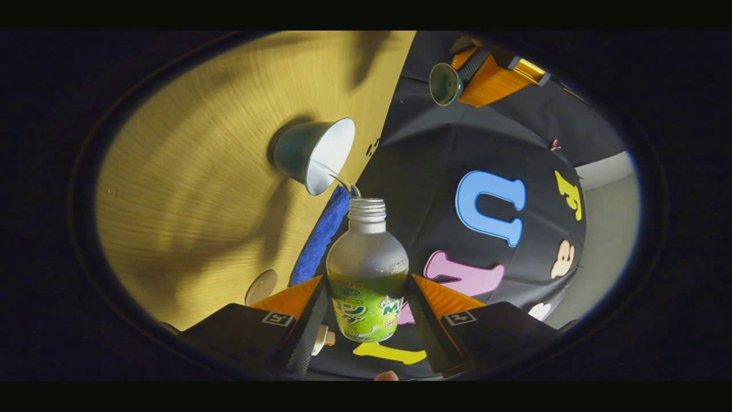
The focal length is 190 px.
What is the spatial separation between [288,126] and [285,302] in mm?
136

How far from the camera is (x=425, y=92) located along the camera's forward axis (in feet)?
1.481

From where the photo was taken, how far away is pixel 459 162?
503mm

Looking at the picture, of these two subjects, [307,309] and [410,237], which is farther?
[410,237]

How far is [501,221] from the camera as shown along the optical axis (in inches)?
18.02

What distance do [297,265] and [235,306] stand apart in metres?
0.283

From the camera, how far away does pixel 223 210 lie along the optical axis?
91 millimetres

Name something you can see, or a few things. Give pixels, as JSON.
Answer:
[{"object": "wooden table", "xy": [189, 171]}, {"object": "round tan coaster", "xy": [261, 286]}, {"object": "open teal teacup", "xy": [311, 154]}, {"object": "green-labelled water bottle", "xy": [367, 252]}]

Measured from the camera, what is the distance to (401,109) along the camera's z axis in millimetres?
512

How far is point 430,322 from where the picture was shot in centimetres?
7.1

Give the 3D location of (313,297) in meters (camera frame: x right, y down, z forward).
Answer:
(-0.033, 0.061, 0.098)

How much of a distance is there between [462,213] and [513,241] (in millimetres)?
233

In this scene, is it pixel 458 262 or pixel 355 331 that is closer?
pixel 355 331

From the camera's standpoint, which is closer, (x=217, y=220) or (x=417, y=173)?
(x=217, y=220)

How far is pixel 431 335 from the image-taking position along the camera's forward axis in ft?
0.208

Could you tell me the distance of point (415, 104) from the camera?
490 mm

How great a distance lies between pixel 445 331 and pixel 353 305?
0.070 metres

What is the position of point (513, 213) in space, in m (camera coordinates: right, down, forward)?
(0.491, 0.009, 0.455)
